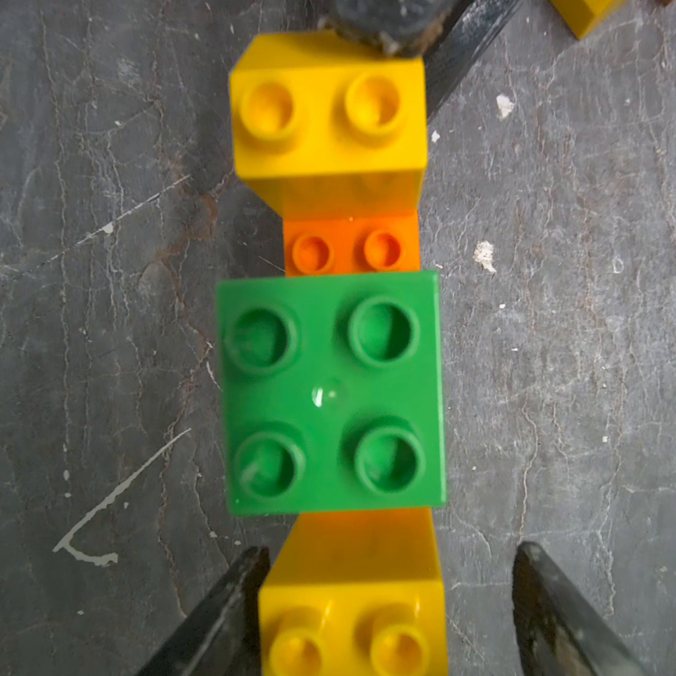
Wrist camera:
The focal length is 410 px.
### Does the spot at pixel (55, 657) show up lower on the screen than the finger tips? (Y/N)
Y

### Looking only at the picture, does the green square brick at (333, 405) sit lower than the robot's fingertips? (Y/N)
N

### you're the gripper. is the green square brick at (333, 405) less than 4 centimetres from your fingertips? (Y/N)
N

